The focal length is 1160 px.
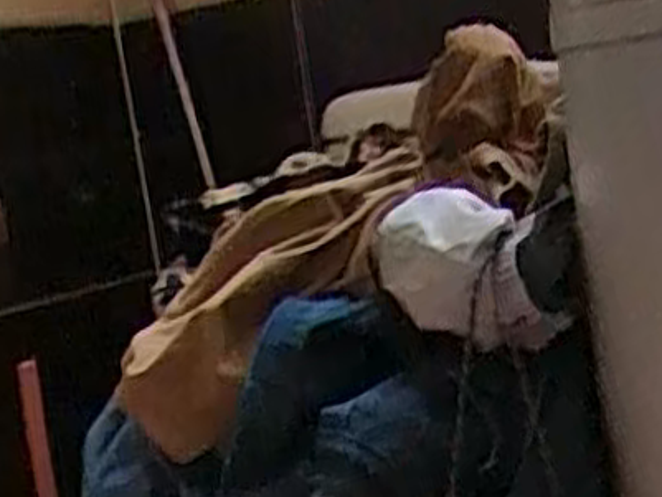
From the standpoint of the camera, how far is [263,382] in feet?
2.237

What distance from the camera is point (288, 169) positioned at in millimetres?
877

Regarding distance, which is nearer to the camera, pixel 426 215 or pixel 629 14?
pixel 629 14

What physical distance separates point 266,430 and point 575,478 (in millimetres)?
186

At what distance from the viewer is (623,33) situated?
23.36 inches

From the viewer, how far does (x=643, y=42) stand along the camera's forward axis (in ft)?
1.945

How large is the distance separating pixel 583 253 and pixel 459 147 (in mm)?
167

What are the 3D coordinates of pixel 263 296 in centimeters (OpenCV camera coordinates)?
(-3.9, 2.8, 68.3)

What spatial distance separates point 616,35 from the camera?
0.598m

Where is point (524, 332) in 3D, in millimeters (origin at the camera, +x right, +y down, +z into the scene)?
(116, 50, 689)

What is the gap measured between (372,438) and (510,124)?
0.925ft

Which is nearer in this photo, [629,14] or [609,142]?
[629,14]

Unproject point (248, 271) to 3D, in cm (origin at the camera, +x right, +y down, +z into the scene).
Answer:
(-4.9, 1.4, 70.6)

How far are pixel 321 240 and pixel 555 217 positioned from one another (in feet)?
0.476

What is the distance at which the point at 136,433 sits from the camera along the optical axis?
2.495 ft

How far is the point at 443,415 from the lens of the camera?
65.8 cm

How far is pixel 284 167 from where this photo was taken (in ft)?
2.889

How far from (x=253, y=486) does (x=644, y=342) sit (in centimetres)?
25.2

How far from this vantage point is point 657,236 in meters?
0.650

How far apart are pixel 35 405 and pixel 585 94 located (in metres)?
0.842

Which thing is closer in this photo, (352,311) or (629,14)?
(629,14)
